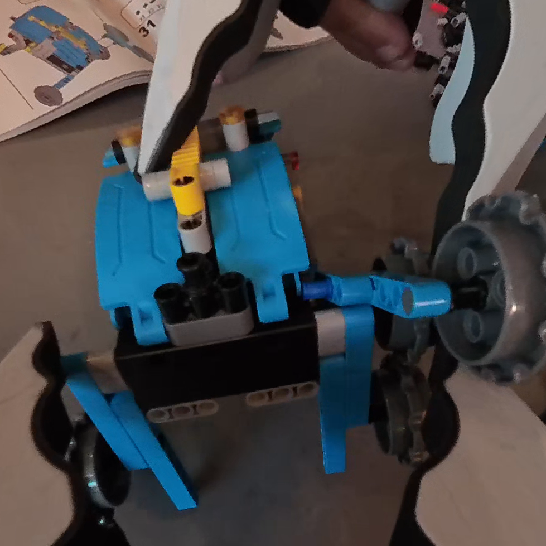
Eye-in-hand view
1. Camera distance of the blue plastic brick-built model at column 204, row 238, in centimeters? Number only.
12.2
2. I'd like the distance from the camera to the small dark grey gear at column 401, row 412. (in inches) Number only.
5.1
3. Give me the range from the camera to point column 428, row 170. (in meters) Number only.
0.345
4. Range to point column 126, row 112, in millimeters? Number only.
291
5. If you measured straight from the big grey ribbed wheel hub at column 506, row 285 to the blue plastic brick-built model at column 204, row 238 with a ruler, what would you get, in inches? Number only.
2.8
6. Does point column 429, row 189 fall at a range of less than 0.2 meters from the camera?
nope
